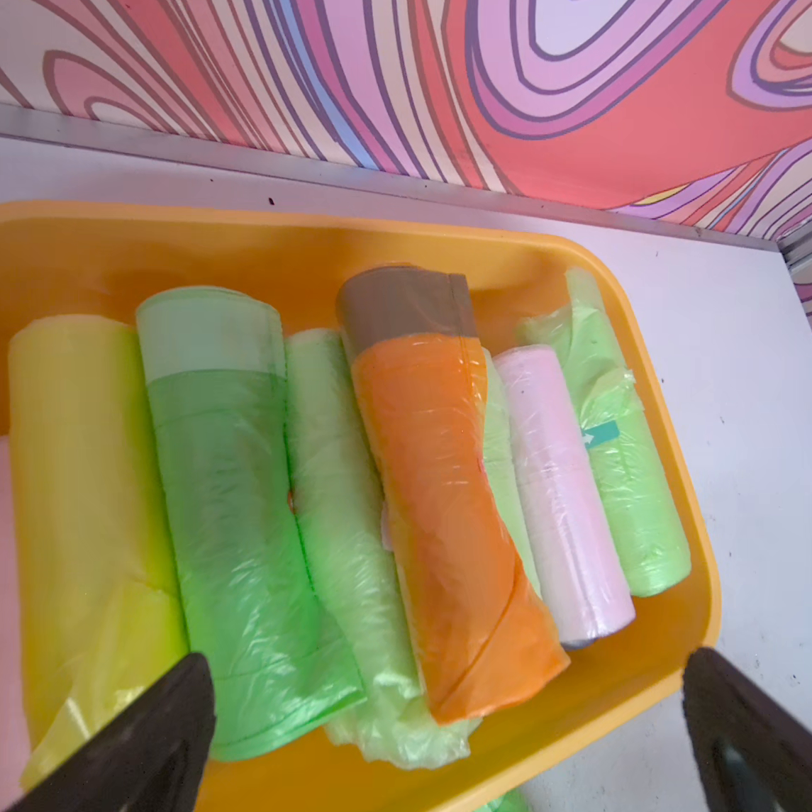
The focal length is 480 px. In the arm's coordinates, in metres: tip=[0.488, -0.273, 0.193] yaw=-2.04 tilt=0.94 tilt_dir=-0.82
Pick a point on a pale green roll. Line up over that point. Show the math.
Pale green roll: pixel (396, 733)
Spot straight below the gripper: (342, 656)
Offset right in the image ≈ 0.018 m
Offset up in the image ≈ -0.022 m
Image right, in the arm's axes = (cos(yaw), sin(yaw)) = (cos(-2.04), sin(-2.04)) = (-0.452, -0.892)
Image up, in the arm's axes = (-sin(yaw), cos(yaw)) = (0.892, -0.452)
Move = offset right · image right + offset up · image up = 0.018 · (-0.452, -0.892) + (-0.022) · (0.892, -0.452) = (-0.028, -0.006) m
Goal = tip + move = (0.488, -0.273) + (-0.028, -0.006) = (0.460, -0.279) m
Length of the move = √((-0.028)² + (-0.006)²) = 0.029 m
Lined up before the move (within 0.02 m)? 0.029 ≥ 0.02, so no
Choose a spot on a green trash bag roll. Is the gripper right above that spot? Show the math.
Green trash bag roll: pixel (268, 639)
Spot straight below the gripper: (342, 656)
Offset right in the image ≈ -0.025 m
Offset up in the image ≈ 0.005 m
Image right, in the arm's axes = (cos(yaw), sin(yaw)) = (cos(-2.04), sin(-2.04)) = (-0.452, -0.892)
Image up, in the arm's axes = (-sin(yaw), cos(yaw)) = (0.892, -0.452)
Move = offset right · image right + offset up · image up = -0.025 · (-0.452, -0.892) + 0.005 · (0.892, -0.452) = (0.016, 0.020) m
Goal = tip + move = (0.488, -0.273) + (0.016, 0.020) = (0.504, -0.253) m
Length of the move = √(0.016² + 0.020²) = 0.026 m
Lined up (within 0.02 m)? 0.026 ≥ 0.02, so no
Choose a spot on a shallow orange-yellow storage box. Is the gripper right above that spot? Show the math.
Shallow orange-yellow storage box: pixel (13, 264)
Spot straight below the gripper: (342, 656)
Offset right in the image ≈ -0.135 m
Offset up in the image ≈ 0.134 m
Image right, in the arm's axes = (cos(yaw), sin(yaw)) = (cos(-2.04), sin(-2.04)) = (-0.452, -0.892)
Image up, in the arm's axes = (-sin(yaw), cos(yaw)) = (0.892, -0.452)
Move = offset right · image right + offset up · image up = -0.135 · (-0.452, -0.892) + 0.134 · (0.892, -0.452) = (0.181, 0.060) m
Goal = tip + move = (0.488, -0.273) + (0.181, 0.060) = (0.669, -0.213) m
Length of the move = √(0.181² + 0.060²) = 0.191 m
Lined up (within 0.02 m)? 0.191 ≥ 0.02, so no
